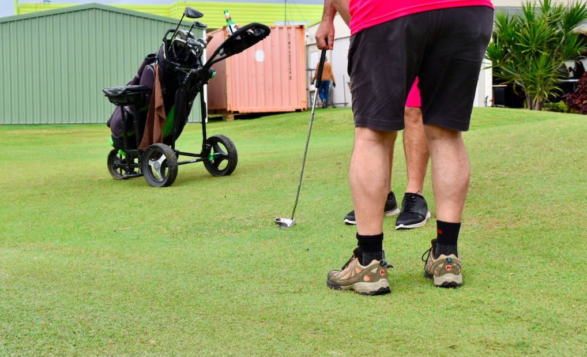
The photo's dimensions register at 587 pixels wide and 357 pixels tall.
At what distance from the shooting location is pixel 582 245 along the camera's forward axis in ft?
20.4

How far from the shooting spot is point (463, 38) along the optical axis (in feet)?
17.1

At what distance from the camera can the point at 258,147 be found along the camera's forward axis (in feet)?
68.0

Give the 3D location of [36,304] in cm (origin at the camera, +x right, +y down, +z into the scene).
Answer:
(-96, 47, 481)

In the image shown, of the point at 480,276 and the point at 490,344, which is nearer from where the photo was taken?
the point at 490,344

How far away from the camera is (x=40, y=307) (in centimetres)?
475

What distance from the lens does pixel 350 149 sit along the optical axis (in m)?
16.3

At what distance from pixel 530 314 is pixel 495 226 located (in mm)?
2881

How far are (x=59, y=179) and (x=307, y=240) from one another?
6.85m

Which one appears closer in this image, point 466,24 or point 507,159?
point 466,24

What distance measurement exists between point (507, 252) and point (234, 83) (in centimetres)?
3205

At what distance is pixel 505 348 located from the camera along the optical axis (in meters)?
3.92

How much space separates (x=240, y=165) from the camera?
598 inches

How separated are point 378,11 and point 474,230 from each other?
2483 mm

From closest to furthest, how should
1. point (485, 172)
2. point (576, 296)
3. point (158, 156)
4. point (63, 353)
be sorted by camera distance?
point (63, 353), point (576, 296), point (485, 172), point (158, 156)

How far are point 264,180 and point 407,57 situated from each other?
23.0ft

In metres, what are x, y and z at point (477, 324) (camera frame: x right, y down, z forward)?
(0.62, 0.49, 4.32)

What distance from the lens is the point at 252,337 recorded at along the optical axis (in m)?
4.18

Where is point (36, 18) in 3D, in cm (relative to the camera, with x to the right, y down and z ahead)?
(-735, -458, 3672)

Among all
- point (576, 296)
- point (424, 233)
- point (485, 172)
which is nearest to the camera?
point (576, 296)

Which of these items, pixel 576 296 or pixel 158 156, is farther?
pixel 158 156

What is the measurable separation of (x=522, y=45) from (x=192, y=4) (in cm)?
3607

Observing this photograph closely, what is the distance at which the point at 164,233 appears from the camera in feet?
26.0
